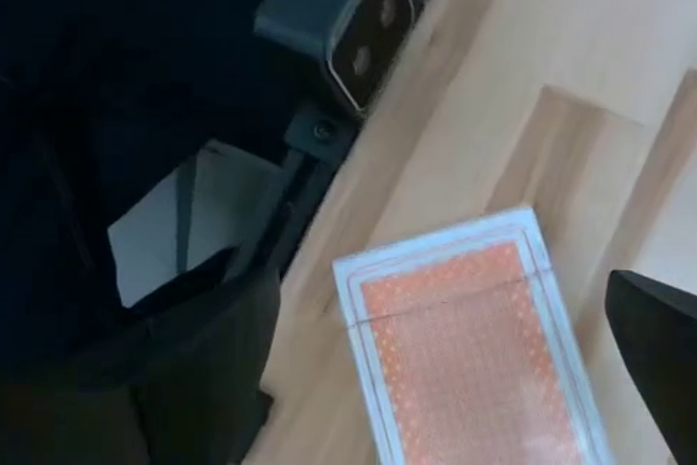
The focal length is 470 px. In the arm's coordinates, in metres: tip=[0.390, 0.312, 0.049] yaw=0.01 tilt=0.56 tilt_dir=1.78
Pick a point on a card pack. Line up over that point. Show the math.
Card pack: pixel (466, 342)
Spot straight below the gripper: (449, 291)
Error right in the picture ≈ 0.005 m
Error up in the picture ≈ -0.016 m
Picture right, in the arm's axes = (cos(yaw), sin(yaw)) = (cos(0.01), sin(0.01)) = (1.000, 0.010)
Picture up, in the arm's axes = (-sin(yaw), cos(yaw)) = (-0.010, 1.000)
Move = error right × picture right + error up × picture up = 0.005 × (1.000, 0.010) + (-0.016) × (-0.010, 1.000) = (0.005, -0.016) m
Target = tip + move = (0.390, 0.312) + (0.005, -0.016) = (0.395, 0.296) m
Distance to move = √(0.005² + (-0.016)²) = 0.017 m
Lined up already (within 0.02 m)? 0.017 < 0.02, so yes
